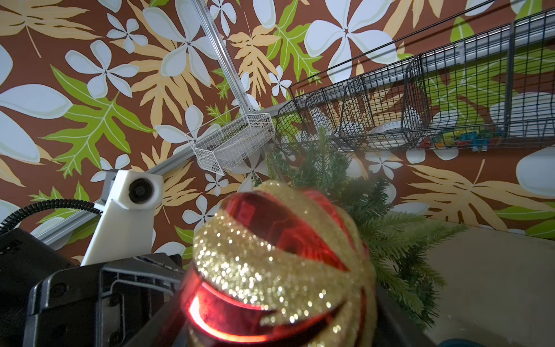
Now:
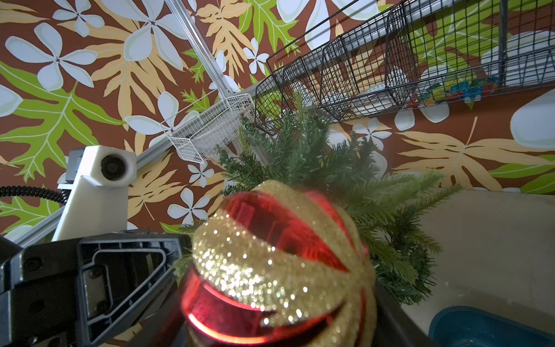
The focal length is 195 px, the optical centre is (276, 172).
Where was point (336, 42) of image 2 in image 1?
[357, 79]
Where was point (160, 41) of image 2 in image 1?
[193, 60]
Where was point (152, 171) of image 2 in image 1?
[173, 176]
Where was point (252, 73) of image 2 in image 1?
[274, 95]
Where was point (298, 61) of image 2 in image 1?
[319, 91]
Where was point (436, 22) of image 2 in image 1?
[449, 74]
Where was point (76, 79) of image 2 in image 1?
[118, 89]
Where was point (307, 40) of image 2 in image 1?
[329, 73]
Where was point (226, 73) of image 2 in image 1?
[249, 92]
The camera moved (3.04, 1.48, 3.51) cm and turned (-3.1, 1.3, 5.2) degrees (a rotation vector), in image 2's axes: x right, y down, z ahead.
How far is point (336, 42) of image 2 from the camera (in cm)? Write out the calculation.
Same point in image 1: (357, 79)
Lens distortion: small, but non-square pixels can throw off triangulation
Depth by eye ≈ 40.7 cm
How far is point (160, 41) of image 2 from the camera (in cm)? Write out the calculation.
Same point in image 1: (193, 60)
Lens distortion: small, but non-square pixels can throw off triangulation
Depth by eye ≈ 63.0 cm
